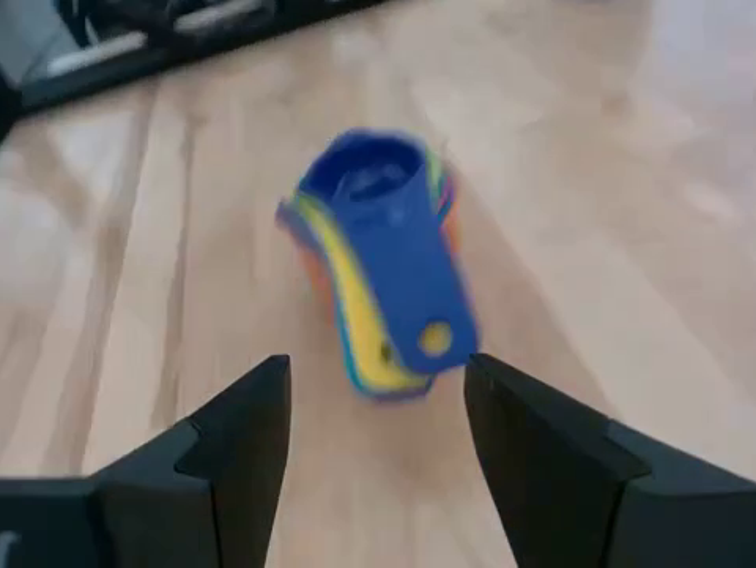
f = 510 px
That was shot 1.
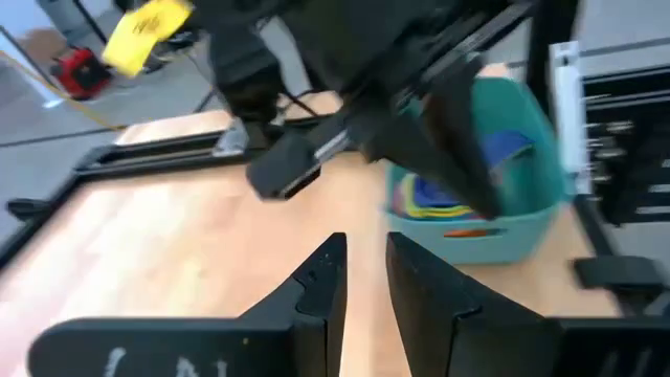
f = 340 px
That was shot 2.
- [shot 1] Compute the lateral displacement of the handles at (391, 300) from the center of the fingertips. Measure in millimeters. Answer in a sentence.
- The lateral offset of the handles at (391, 300) from the gripper fingertips is 13 millimeters to the right.
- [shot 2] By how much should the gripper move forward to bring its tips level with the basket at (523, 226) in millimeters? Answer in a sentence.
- Measured along the approach axis, the fingertips are short of the basket at (523, 226) by 121 millimeters.
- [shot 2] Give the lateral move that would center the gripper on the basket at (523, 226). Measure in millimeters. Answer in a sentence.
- The lateral shift required before the jaws line up with the basket at (523, 226) is 122 millimeters to the right.
